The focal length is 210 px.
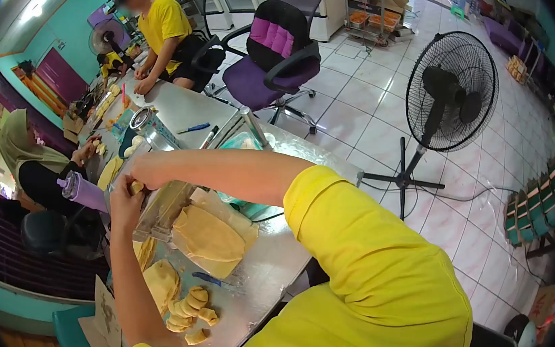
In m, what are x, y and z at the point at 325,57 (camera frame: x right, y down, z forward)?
(0.431, -1.018, 1.592)

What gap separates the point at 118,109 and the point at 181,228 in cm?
94.8

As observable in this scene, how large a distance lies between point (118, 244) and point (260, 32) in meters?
1.154

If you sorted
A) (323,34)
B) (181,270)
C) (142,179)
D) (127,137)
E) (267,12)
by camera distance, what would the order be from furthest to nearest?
(323,34), (267,12), (127,137), (181,270), (142,179)

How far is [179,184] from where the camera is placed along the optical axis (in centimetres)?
41.7

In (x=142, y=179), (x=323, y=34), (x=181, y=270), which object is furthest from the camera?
(x=323, y=34)

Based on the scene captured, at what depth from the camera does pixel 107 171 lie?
0.682 metres

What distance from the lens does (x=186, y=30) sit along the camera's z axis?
3.037 feet

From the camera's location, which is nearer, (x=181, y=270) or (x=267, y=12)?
(x=181, y=270)

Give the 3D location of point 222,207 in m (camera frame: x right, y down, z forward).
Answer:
(-0.132, 0.081, 0.484)

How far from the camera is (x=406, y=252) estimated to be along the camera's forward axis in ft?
0.427

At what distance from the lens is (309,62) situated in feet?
3.099

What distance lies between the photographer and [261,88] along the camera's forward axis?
95.8cm

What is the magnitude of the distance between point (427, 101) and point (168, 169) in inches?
31.85

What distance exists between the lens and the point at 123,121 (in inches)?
29.33

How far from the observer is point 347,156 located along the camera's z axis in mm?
1182

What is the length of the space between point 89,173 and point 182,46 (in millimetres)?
923

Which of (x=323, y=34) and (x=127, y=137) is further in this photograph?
(x=323, y=34)

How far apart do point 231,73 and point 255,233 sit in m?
0.983

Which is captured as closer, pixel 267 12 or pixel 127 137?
pixel 127 137

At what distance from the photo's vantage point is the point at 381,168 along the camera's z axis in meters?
1.090

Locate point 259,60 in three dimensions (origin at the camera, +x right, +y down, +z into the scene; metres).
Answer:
(-0.099, -0.625, 1.029)

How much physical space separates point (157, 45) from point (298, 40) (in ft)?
2.714
